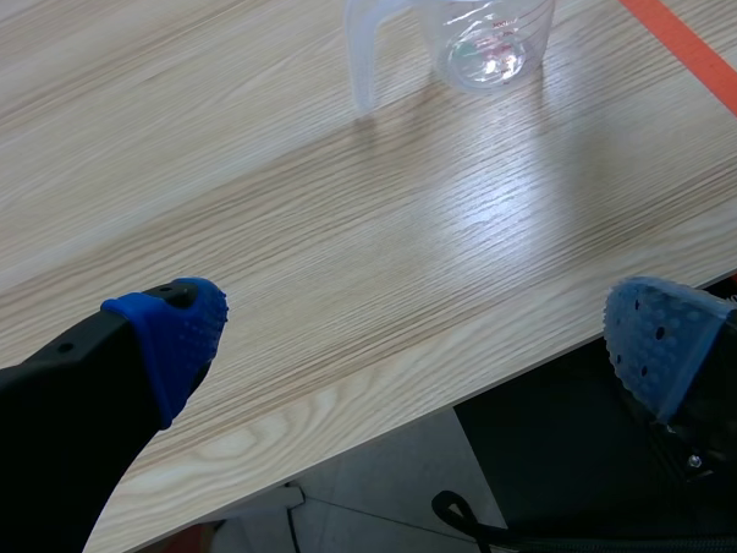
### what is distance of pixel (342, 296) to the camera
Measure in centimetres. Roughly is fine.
Depth: 29 centimetres.

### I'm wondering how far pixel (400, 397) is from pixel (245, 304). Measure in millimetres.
Best guess: 114 millimetres.

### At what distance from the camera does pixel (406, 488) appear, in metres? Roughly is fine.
About 0.92 metres from the camera.

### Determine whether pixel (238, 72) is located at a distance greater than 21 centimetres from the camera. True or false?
true

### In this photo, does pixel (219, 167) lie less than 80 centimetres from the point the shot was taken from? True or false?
true

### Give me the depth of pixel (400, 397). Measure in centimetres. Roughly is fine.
Looks like 26 centimetres.

